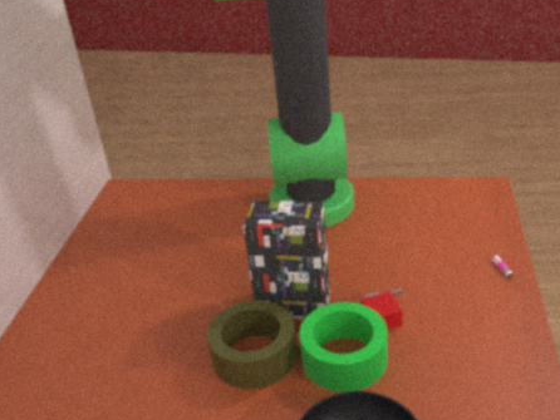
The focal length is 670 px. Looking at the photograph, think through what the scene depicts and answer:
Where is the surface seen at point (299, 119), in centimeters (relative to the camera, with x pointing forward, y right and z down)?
(101.4, 3.0, -13.7)

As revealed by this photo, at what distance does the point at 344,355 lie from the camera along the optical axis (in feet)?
2.617

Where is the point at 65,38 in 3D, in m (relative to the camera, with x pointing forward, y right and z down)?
(1.142, -0.363, -0.292)

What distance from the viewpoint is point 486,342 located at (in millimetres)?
856

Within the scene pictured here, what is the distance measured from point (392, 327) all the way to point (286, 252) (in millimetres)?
178

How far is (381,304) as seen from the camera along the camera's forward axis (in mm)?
897

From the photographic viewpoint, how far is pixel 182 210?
119.2cm

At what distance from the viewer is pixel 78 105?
118.7 centimetres

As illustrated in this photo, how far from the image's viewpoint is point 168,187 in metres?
1.263

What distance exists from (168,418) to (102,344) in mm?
175

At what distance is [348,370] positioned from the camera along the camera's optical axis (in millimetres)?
792

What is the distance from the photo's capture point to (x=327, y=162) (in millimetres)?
1048

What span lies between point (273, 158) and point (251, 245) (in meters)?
0.221

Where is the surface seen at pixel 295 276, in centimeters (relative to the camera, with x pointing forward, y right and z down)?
(88.4, 2.1, 8.8)

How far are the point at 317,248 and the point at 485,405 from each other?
27.3 centimetres

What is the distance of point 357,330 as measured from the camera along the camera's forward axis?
0.874 metres
